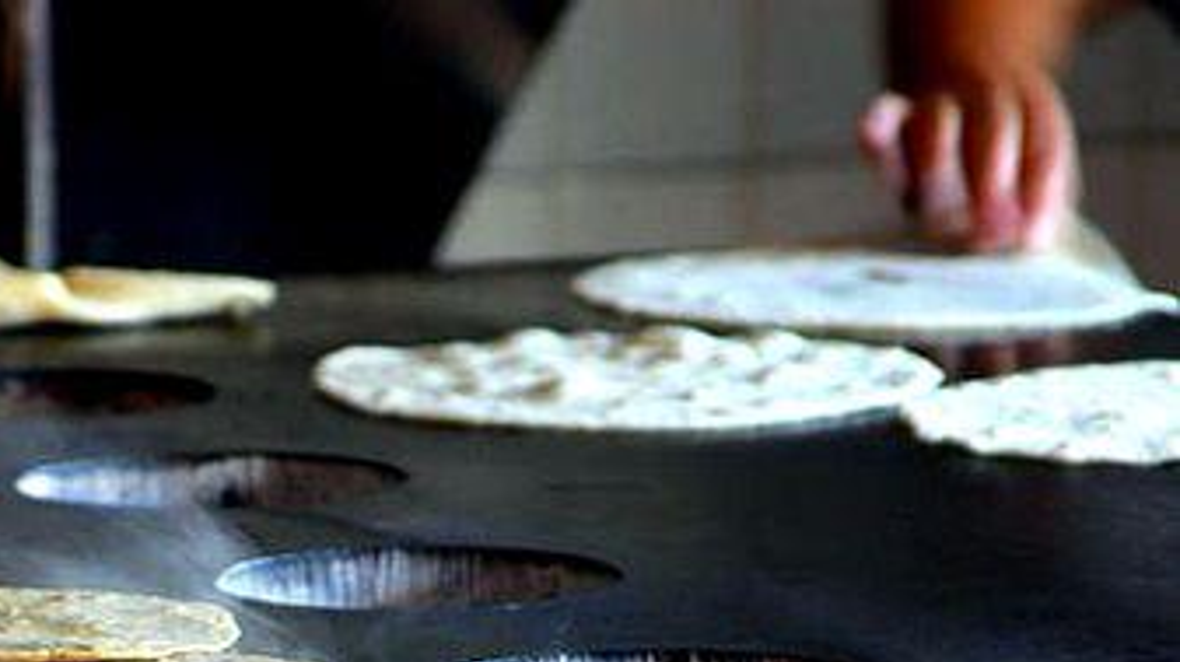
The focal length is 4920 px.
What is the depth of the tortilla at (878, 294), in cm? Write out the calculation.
Endpoints: (573, 283), (1179, 306)
Actual size ≈ 31.9 cm
Size in the image = √((1179 - 573)² + (306 - 283)²) = 606 px
Depth = focal length · actual size / size in the image = 4920 · 31.9 / 606 = 259.0 cm
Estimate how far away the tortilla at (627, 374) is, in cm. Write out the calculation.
Endpoints: (310, 378), (945, 378)
Actual size ≈ 29.5 cm
Size in the image = 945 - 310 = 635 px
Depth = focal length · actual size / size in the image = 4920 · 29.5 / 635 = 228.6 cm
